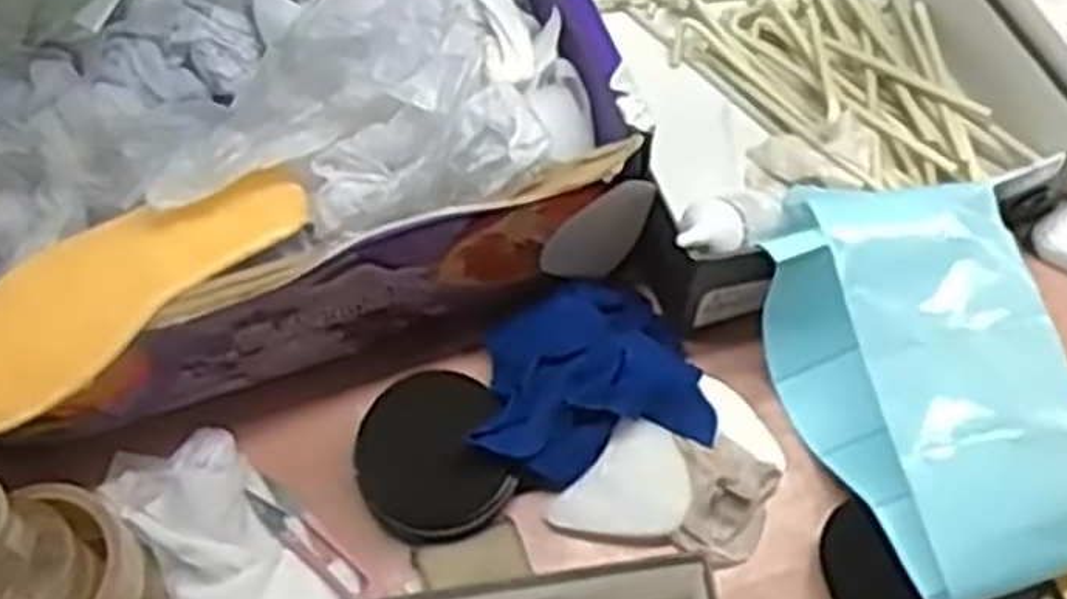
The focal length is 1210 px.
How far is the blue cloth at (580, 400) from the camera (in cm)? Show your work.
Edges: (472, 430), (716, 428)
True size ≈ 14.0 cm
Size in pixels = √((716 - 472)² + (430 - 428)²) = 244 px
Distance = focal length × true size / size in pixels = 1210 × 14.0 / 244 = 69.4 cm
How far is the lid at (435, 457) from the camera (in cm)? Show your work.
Edges: (433, 369), (433, 545)
True size ≈ 9.9 cm
Size in pixels = 545 - 369 = 176 px
Distance = focal length × true size / size in pixels = 1210 × 9.9 / 176 = 68.1 cm
